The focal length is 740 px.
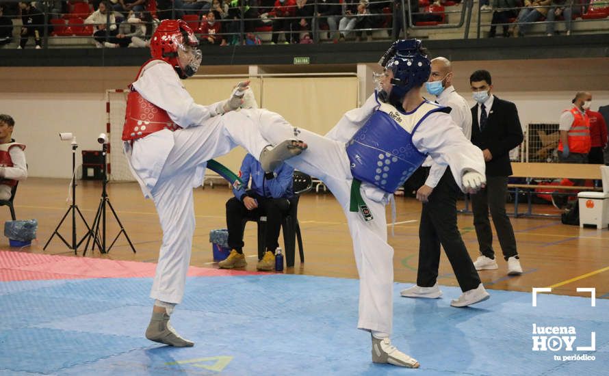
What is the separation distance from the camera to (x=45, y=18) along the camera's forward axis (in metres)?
20.6

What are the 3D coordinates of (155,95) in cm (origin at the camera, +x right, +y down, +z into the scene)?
(-96, -60, 475)

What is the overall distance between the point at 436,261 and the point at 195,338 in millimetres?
2435

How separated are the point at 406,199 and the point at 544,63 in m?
4.50

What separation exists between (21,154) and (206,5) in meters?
11.4

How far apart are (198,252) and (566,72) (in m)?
11.7

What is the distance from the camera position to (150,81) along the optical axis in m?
4.79

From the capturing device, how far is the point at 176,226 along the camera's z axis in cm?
493

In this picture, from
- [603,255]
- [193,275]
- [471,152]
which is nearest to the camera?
[471,152]

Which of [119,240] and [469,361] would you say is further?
[119,240]

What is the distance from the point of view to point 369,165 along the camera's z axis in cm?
448

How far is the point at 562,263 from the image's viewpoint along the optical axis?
333 inches

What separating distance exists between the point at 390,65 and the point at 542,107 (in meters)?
14.1

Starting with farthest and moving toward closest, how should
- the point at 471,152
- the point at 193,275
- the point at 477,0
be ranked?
the point at 477,0
the point at 193,275
the point at 471,152

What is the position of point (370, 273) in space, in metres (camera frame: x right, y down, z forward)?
(0.41, 0.53, 4.54)

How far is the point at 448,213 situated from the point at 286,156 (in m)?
2.54

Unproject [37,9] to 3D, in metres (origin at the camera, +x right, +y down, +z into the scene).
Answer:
(-8.01, -5.34, 22.17)

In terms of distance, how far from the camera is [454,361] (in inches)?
182

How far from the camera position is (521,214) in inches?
544

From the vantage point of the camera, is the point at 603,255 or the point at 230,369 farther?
the point at 603,255

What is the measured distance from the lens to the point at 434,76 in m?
6.76

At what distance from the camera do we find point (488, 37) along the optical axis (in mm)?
16859

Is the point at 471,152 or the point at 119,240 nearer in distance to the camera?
the point at 471,152
